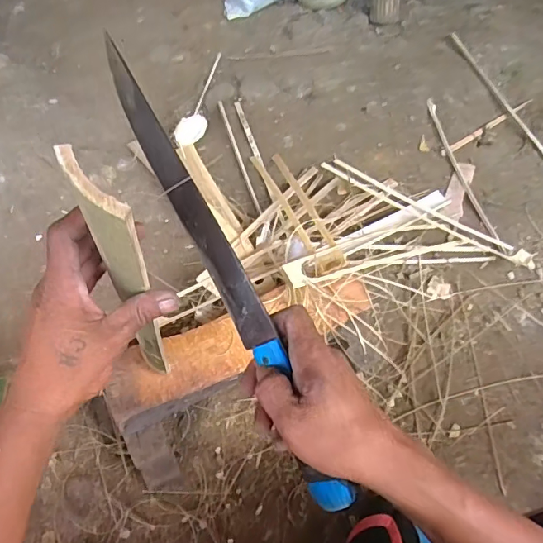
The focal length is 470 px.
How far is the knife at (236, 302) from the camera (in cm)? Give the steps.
Opposite edges: (108, 35), (343, 511)
Physical size parallel to the image plane ≈ 40.1 cm
Size in pixels = √((343 − 108)² + (511 − 35)²) = 531 px
Distance from the camera = focal length × physical size / size in pixels = 470 × 40.1 / 531 = 35.5 cm
